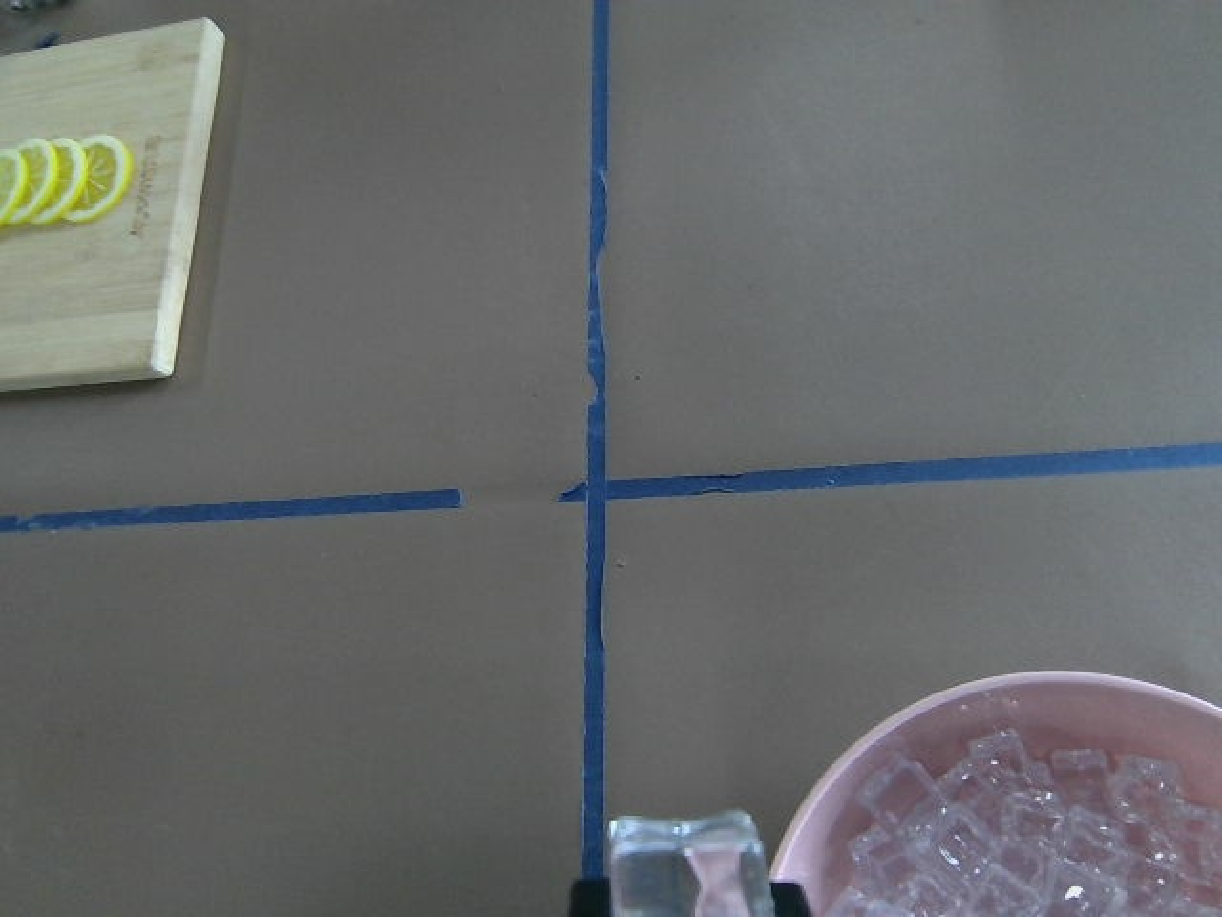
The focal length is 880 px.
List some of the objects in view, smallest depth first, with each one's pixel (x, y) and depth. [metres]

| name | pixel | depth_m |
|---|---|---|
| pink bowl | [1051, 711] | 0.314 |
| wooden cutting board | [102, 300] | 0.525 |
| yellow lemon slice | [71, 178] | 0.545 |
| yellow lemon slice | [109, 169] | 0.546 |
| yellow lemon slice | [41, 159] | 0.552 |
| yellow lemon slice | [14, 170] | 0.556 |

